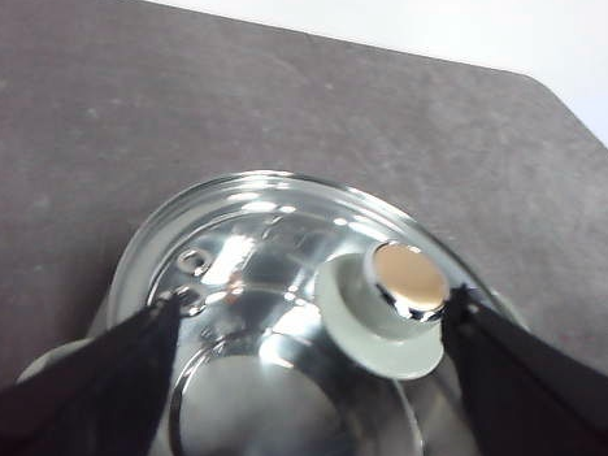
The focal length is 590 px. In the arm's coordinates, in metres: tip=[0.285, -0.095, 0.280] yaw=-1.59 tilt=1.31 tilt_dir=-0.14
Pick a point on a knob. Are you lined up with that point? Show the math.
Knob: pixel (405, 291)
Spot straight below the gripper: below the picture
Error right in the picture ~ 0.071 m
Error up in the picture ~ 0.096 m
Picture right, in the arm's axes = (cos(yaw), sin(yaw)) = (cos(-1.59), sin(-1.59)) = (-0.019, -1.000)
Picture up, in the arm's axes = (-sin(yaw), cos(yaw)) = (1.000, -0.019)
Move = error right * picture right + error up * picture up = 0.071 * (-0.019, -1.000) + 0.096 * (1.000, -0.019) = (0.095, -0.073) m
New position = tip + move = (0.285, -0.095) + (0.095, -0.073) = (0.380, -0.168) m
Distance to move = sqrt(0.095**2 + (-0.073)**2) = 0.120 m
Lined up (within 0.02 m)? 0.120 >= 0.02, so no
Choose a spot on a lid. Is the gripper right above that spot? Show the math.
Lid: pixel (265, 308)
Spot straight below the gripper: below the picture
Error right in the picture ~ 0.046 m
Error up in the picture ~ 0.178 m
Picture right, in the arm's axes = (cos(yaw), sin(yaw)) = (cos(-1.59), sin(-1.59)) = (-0.019, -1.000)
Picture up, in the arm's axes = (-sin(yaw), cos(yaw)) = (1.000, -0.019)
Move = error right * picture right + error up * picture up = 0.046 * (-0.019, -1.000) + 0.178 * (1.000, -0.019) = (0.177, -0.049) m
New position = tip + move = (0.285, -0.095) + (0.177, -0.049) = (0.462, -0.144) m
Distance to move = sqrt(0.177**2 + (-0.049)**2) = 0.184 m
Lined up (within 0.02 m)? 0.184 >= 0.02, so no
